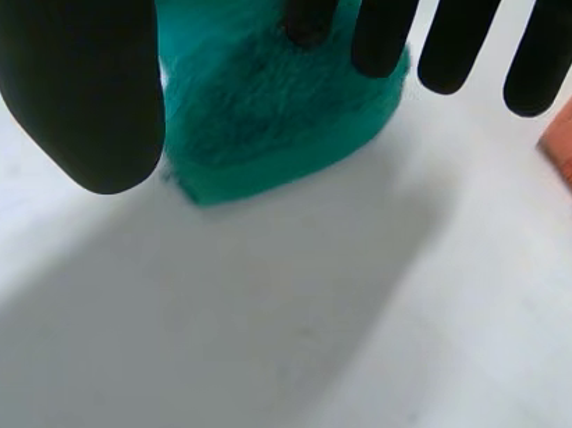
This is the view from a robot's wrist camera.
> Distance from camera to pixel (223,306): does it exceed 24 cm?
No
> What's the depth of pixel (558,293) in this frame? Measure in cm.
21.3 cm or so.
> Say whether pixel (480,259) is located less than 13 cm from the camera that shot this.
No
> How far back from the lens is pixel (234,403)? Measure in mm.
154 mm from the camera.
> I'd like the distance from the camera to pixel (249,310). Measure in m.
It's about 0.167 m away.
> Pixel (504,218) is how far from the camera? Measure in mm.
Pixel (504,218) sits about 224 mm away.
